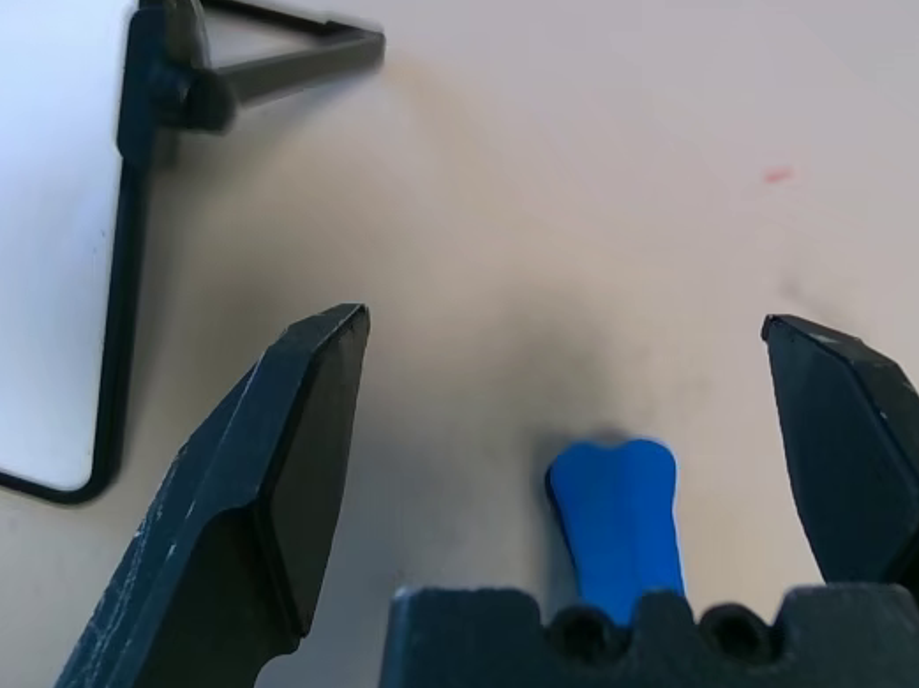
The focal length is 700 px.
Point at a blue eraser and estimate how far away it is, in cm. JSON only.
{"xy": [612, 493], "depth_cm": 15.7}
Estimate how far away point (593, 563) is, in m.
0.15
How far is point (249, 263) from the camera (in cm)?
17.8
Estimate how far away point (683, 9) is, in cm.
20.4
